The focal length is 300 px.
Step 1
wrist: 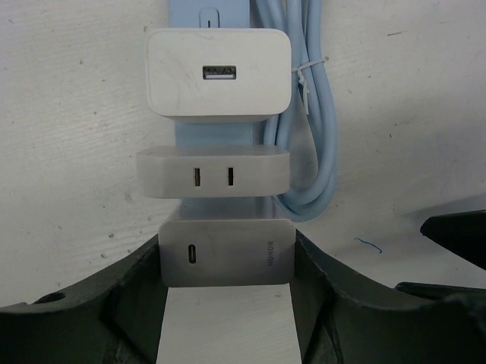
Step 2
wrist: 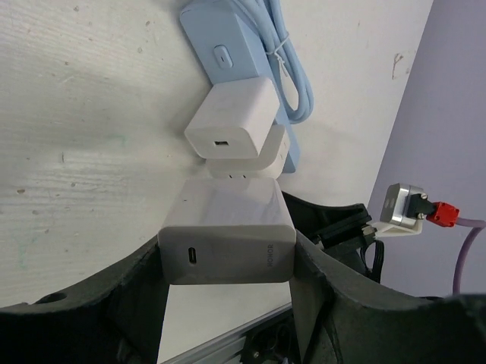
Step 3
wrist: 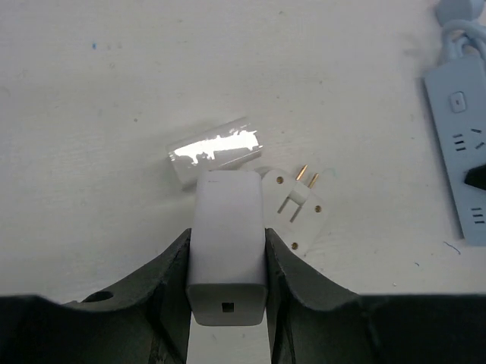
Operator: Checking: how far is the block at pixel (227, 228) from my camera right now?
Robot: 0.130 m.
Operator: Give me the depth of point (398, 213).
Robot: 0.279 m.
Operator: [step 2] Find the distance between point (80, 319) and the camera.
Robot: 0.059 m.
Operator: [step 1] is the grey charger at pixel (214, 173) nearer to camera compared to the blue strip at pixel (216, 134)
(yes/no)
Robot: Yes.
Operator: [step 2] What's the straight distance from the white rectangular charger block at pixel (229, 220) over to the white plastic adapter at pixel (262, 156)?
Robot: 0.119 m.
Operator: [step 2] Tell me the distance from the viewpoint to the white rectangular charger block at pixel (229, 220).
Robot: 0.117 m.
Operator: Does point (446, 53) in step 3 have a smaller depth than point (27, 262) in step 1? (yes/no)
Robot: No.
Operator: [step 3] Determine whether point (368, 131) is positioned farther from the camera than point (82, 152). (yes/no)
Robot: Yes.
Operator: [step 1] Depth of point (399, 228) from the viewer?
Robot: 0.211 m.
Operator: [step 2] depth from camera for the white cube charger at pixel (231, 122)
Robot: 0.198 m.
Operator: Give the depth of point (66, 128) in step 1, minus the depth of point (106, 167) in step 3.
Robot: -0.035 m.
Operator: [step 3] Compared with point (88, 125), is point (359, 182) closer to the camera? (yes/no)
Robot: No.
